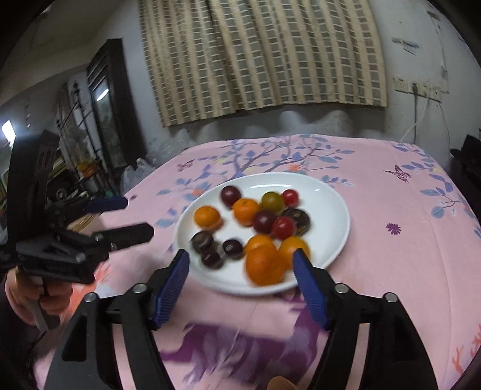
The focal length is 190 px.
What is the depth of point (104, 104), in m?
1.140
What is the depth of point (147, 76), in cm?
105.9
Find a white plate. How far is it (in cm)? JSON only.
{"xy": [326, 237], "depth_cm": 22.5}
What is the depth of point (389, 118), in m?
0.665
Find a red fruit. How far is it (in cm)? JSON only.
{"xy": [284, 228], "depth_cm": 21.6}
